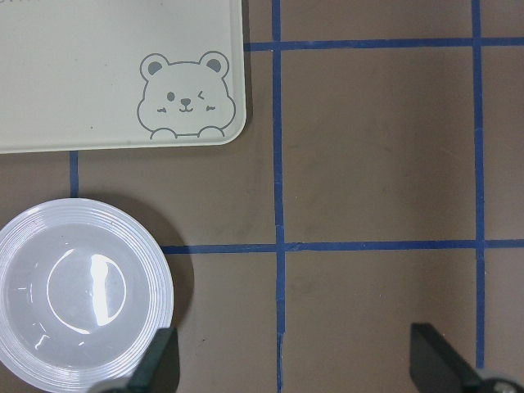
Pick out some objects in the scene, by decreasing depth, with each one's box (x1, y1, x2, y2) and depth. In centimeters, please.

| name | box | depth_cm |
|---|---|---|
| white plastic bowl | [0, 199, 174, 393] | 45.1 |
| white tray | [0, 0, 246, 152] | 44.8 |

